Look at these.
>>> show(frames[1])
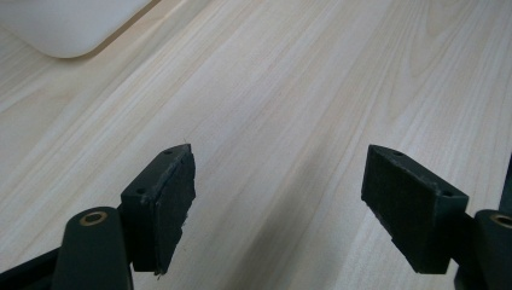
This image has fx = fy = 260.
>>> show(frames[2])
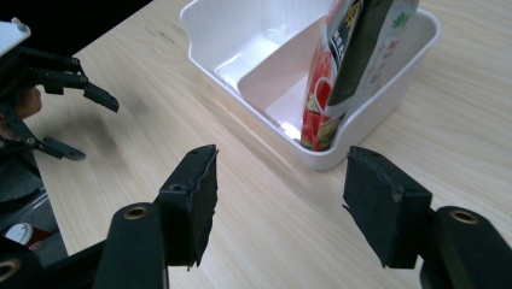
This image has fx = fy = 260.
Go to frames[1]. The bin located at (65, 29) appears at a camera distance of 0.148 m.
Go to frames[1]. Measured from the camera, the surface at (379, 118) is 0.160 m away.
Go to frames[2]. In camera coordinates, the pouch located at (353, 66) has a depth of 0.143 m.
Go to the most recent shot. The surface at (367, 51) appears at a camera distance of 0.134 m.
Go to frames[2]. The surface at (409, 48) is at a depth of 0.228 m.
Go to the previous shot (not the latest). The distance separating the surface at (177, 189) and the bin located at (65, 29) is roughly 0.133 m.
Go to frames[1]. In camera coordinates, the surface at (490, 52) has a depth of 0.185 m.
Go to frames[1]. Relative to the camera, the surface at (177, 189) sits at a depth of 0.082 m.
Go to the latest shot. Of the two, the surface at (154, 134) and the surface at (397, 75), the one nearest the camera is the surface at (397, 75).
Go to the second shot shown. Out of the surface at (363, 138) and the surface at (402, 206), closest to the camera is the surface at (402, 206).
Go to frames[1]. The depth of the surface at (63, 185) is 0.136 m.
